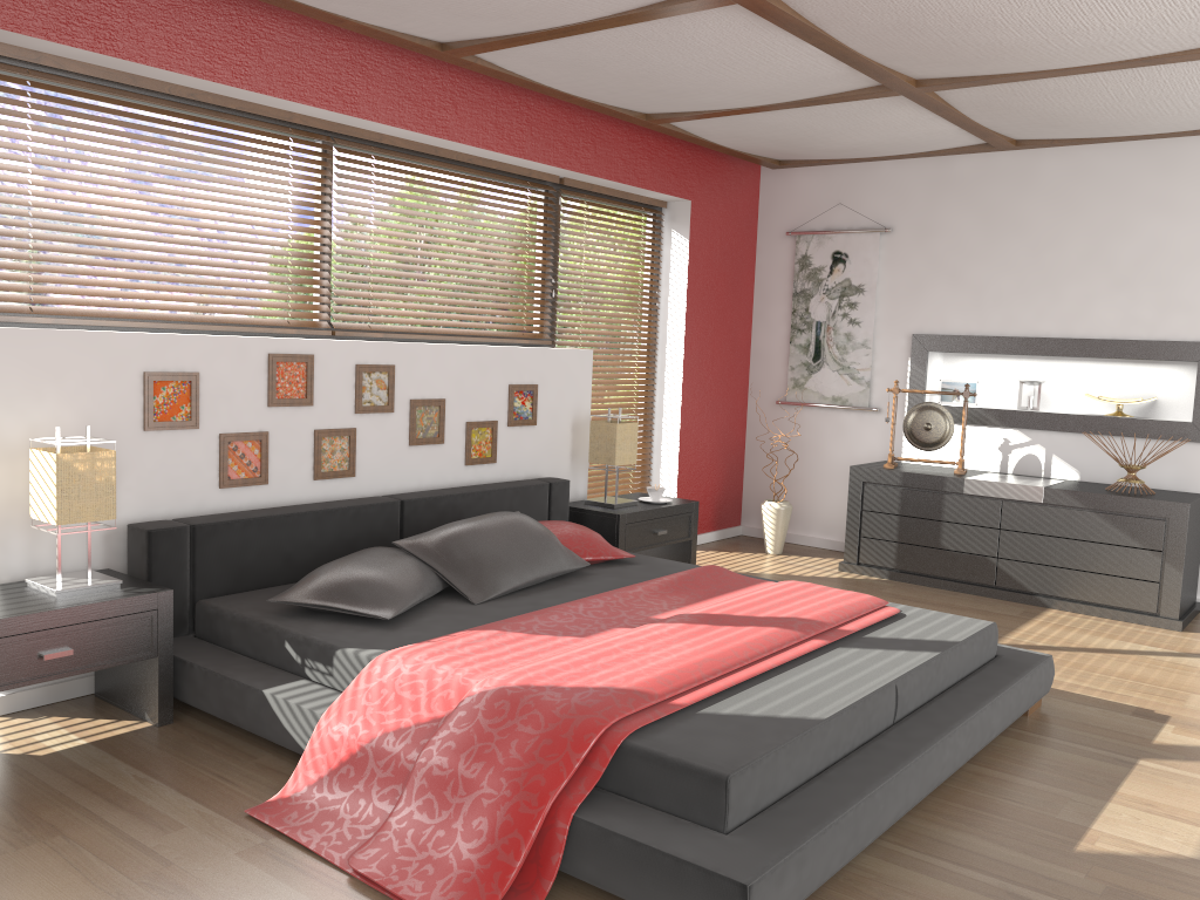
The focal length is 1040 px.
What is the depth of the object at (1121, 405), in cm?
563.4
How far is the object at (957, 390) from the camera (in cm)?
615.2
